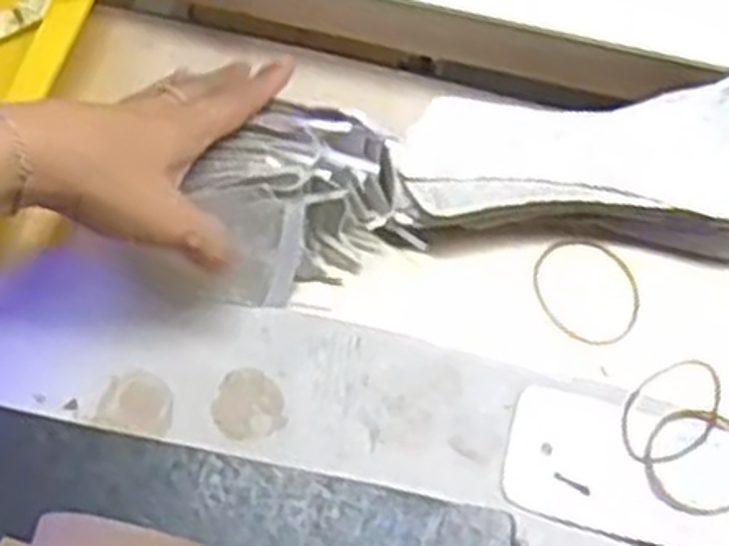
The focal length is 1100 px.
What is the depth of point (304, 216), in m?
0.46
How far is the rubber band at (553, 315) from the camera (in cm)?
49.5
